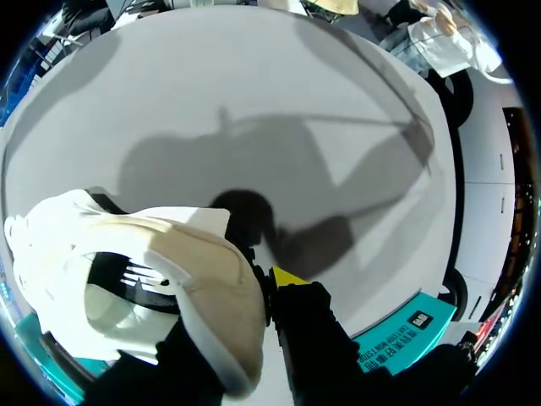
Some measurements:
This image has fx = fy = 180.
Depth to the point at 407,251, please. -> 10.1 in
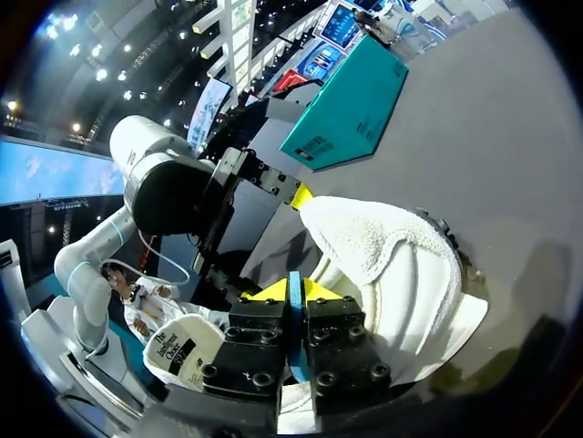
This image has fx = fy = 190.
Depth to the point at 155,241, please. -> 94.7 in
